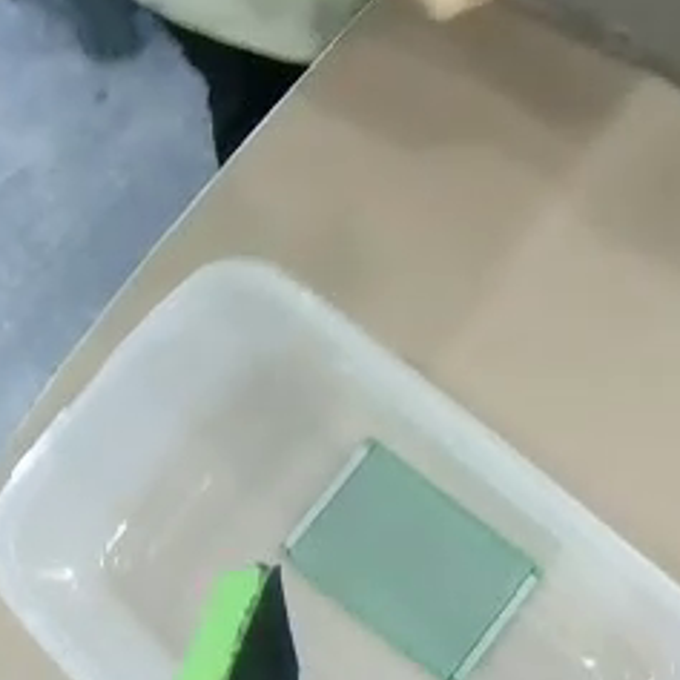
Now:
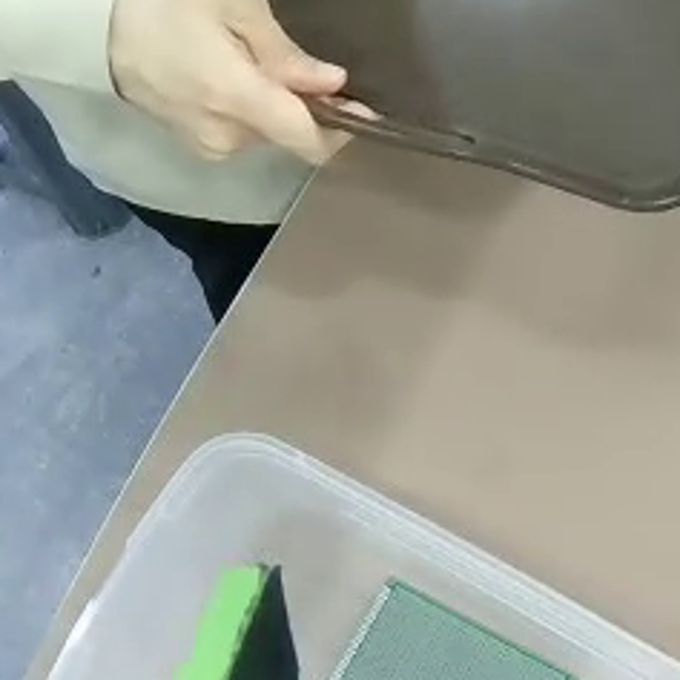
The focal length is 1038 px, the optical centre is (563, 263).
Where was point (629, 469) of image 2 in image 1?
[631, 367]
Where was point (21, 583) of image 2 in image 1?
out of view
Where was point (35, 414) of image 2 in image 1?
[16, 232]
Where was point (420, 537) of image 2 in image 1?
[417, 398]
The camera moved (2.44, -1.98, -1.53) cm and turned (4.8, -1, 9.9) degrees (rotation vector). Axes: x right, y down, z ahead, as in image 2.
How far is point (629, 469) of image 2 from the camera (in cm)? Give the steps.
Match in image 1: (631, 367)
Lens distortion: small
Corrected for the turn = (631, 367) rotated by (-4.8, 1, -9.9) degrees = (675, 440)
Disparity in x = 675 - 629 = 46 px
Pixels from centre = 675 - 563 = 112 px
Depth = (focal length · move right - pixels from centre · move ahead) / disparity = (1038 · 2.44 - 112 · (-1.53)) / 46 = (2532.72 - (-171.36)) / 46 = 2704.08 / 46 = 58.8 cm
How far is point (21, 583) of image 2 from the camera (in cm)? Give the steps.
Match in image 1: out of view, so can't triangulate
Depth by eye ≈ 135.7 cm
